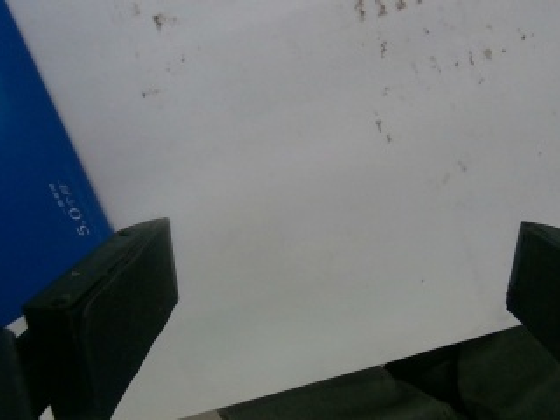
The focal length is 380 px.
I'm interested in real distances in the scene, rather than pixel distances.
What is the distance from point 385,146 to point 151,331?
18.8 cm

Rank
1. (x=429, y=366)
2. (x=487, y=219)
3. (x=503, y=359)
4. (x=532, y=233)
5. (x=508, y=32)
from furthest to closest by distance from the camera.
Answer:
(x=429, y=366) → (x=503, y=359) → (x=487, y=219) → (x=508, y=32) → (x=532, y=233)

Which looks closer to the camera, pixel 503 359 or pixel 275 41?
pixel 275 41

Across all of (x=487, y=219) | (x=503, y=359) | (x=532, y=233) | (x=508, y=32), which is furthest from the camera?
(x=503, y=359)

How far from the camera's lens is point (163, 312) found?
9.3 centimetres

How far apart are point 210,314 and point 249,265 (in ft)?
0.15

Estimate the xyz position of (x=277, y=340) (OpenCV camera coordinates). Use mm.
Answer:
(-2, 91, 267)

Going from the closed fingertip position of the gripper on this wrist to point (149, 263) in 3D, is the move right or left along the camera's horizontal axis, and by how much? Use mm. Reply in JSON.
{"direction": "left", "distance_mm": 45}

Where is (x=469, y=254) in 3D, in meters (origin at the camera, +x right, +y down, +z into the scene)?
(0.127, 0.030, 0.246)

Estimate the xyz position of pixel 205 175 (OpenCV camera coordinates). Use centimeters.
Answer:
(-4.7, -2.2, 24.4)

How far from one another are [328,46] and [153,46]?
104 mm

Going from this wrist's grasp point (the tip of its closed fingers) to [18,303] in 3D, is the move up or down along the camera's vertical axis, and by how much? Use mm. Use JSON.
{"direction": "down", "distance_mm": 32}

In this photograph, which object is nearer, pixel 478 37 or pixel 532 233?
pixel 532 233

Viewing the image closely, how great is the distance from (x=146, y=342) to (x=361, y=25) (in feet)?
0.68

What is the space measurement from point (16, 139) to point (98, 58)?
0.07 m

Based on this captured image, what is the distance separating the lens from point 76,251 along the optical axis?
0.21 m

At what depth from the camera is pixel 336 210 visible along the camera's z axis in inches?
9.63

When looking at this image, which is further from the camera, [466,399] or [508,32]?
[466,399]

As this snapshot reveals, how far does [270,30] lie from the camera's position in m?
0.22

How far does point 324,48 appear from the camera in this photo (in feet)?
0.73

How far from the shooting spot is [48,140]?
220mm

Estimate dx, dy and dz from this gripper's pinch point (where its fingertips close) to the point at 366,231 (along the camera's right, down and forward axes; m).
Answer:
(0.040, 0.007, 0.134)

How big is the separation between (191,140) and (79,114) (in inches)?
2.76

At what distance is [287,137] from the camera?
236 millimetres

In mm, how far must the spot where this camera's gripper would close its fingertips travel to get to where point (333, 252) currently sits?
141

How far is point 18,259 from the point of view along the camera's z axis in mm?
175

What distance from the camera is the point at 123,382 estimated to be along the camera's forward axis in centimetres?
7.5
